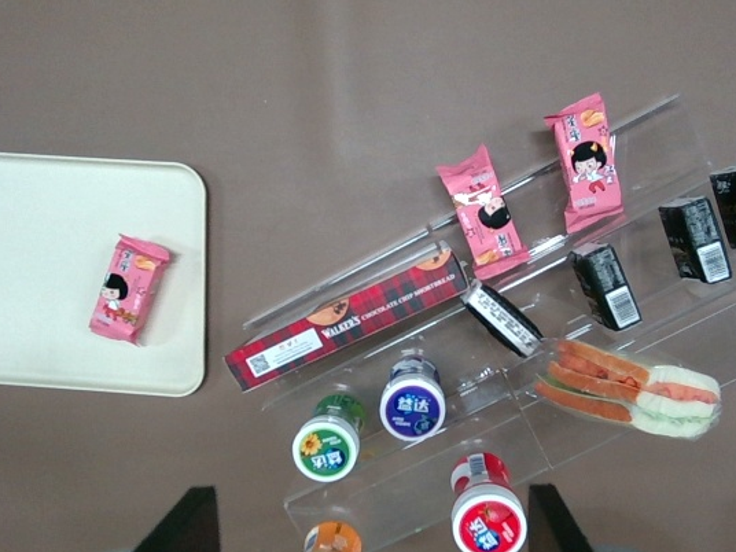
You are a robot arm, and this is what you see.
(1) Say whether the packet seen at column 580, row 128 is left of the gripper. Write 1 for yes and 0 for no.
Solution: 0
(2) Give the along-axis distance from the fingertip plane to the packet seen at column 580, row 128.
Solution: 37.4 centimetres
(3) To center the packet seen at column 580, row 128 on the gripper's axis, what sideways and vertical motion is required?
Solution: right: 16.9 centimetres and up: 17.9 centimetres
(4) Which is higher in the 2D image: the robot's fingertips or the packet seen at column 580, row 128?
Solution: the packet seen at column 580, row 128
